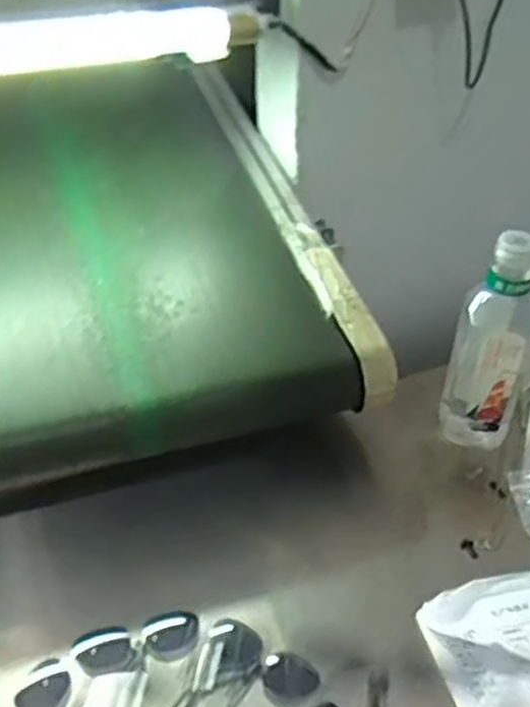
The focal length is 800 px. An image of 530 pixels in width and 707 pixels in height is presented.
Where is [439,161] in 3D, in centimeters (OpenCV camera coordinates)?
(24.1, -26.4, 109.0)

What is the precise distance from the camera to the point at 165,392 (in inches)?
29.38

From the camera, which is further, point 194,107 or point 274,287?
point 194,107

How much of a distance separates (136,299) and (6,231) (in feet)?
0.577

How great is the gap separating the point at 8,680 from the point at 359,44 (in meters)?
0.763

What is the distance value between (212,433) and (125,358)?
0.111 meters

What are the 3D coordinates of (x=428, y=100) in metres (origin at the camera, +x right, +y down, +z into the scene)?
(0.206, -0.318, 1.000)

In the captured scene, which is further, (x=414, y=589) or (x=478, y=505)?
(x=478, y=505)

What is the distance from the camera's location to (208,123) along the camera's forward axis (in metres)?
1.096

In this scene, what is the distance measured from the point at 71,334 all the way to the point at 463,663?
47.0 centimetres

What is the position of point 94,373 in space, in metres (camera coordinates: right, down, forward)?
(-0.160, 0.019, 0.761)

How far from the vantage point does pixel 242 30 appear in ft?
2.904

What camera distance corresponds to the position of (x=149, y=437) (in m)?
0.744

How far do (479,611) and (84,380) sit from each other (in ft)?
1.364

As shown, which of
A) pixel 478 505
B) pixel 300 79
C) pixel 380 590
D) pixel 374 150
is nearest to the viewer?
pixel 380 590

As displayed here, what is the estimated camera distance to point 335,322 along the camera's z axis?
0.828 metres

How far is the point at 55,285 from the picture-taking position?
83.7 centimetres

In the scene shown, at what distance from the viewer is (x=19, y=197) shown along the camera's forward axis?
0.927 m

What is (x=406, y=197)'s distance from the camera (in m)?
1.108

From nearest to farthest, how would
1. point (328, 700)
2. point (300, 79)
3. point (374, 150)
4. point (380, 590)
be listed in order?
point (328, 700)
point (380, 590)
point (300, 79)
point (374, 150)

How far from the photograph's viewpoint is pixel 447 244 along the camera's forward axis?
45.78 inches

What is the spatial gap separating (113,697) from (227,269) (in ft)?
1.444

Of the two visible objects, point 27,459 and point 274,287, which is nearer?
point 27,459
